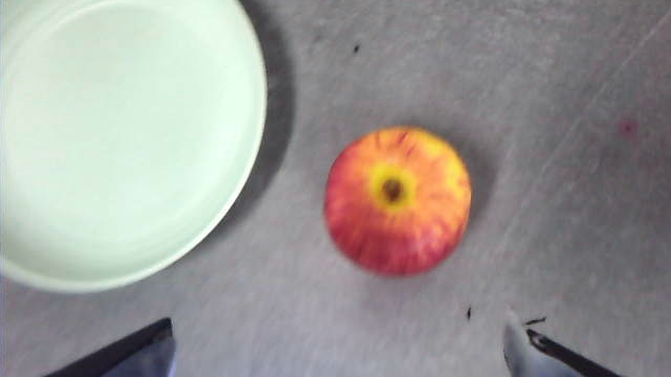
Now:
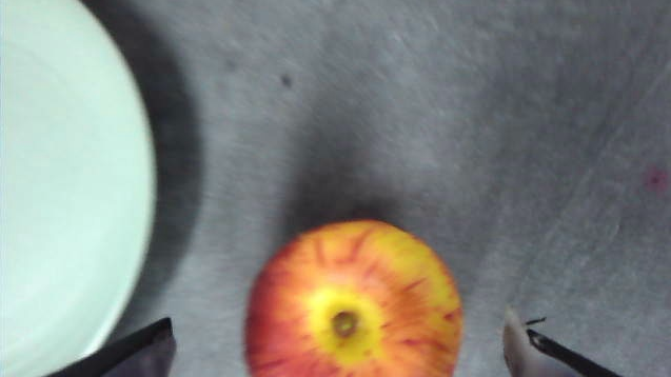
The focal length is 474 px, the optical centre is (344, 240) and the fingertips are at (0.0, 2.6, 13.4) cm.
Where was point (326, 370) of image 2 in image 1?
[377, 214]
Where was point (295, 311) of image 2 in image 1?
[359, 176]
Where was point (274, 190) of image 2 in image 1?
[344, 125]
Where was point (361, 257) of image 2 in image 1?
[404, 142]
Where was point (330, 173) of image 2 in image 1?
[384, 114]
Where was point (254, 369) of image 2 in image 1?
[330, 215]
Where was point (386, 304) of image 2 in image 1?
[419, 172]
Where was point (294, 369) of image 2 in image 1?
[357, 213]
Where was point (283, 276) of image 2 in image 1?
[353, 156]
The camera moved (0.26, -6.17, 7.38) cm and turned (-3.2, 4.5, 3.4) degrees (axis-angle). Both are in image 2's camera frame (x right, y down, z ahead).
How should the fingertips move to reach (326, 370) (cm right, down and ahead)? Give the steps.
In image 1: (377, 214)
Lens distortion: small
With the camera's turn undone = (377, 214) rotated by (3.2, -4.5, -3.4) degrees = (337, 187)
Disparity in y = 187 - 370 = -183 px
Pixels from centre = 187 - 240 = -53 px
Depth = (focal length · move down - pixels from centre · move ahead) / disparity = (474 · (-6.17) - (-53) · 7.38) / (-183) = (-2924.58 - (-391.14)) / (-183) = -2533.44 / (-183) = 13.8 cm
Right of the camera = (x - centre x) · depth / focal length = (326 - 344) · 13.8 / 474 = -0.5 cm
Down from the camera = (y - centre y) · depth / focal length = (370 - 240) · 13.8 / 474 = 3.8 cm
Offset = (right, down, depth) - fingertips = (-0.5, 3.8, 13.8) - (0.0, 2.6, 13.4) = (-0.5, 1.2, 0.4) cm
Between the fingers? maybe
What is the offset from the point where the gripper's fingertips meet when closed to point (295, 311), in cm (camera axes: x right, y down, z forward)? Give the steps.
In image 1: (359, 176)
Lens distortion: small
With the camera's turn undone = (359, 176) rotated by (3.2, -4.5, -3.4) degrees = (317, 149)
Disparity in y = 149 - 311 = -162 px
Pixels from centre = 149 - 240 = -91 px
Depth = (focal length · move down - pixels from centre · move ahead) / disparity = (474 · (-6.17) - (-91) · 7.38) / (-162) = (-2924.58 - (-671.58)) / (-162) = -2253 / (-162) = 13.9 cm
Right of the camera = (x - centre x) · depth / focal length = (295 - 344) · 13.9 / 474 = -1.4 cm
Down from the camera = (y - centre y) · depth / focal length = (311 - 240) · 13.9 / 474 = 2.1 cm
Offset = (right, down, depth) - fingertips = (-1.4, 2.1, 13.9) - (0.0, 2.6, 13.4) = (-1.4, -0.5, 0.5) cm
Between the fingers? maybe
